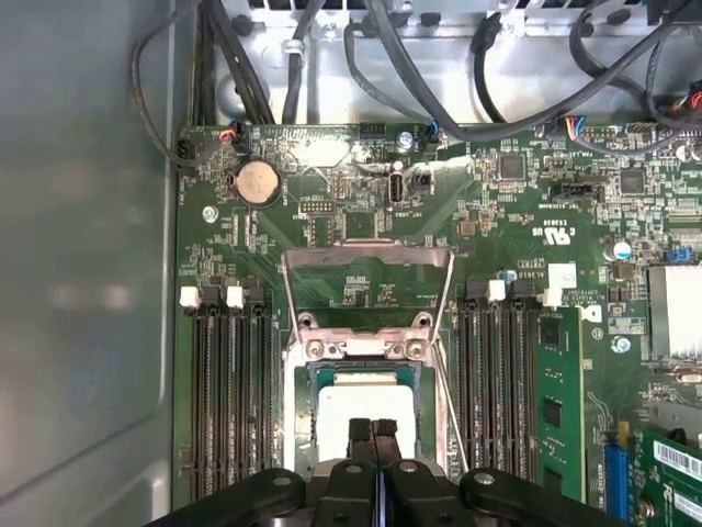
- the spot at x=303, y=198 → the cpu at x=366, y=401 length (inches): 4
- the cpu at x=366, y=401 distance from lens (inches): 8
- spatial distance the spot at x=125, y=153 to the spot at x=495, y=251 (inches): 7
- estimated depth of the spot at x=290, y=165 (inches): 8
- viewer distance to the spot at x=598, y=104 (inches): 9
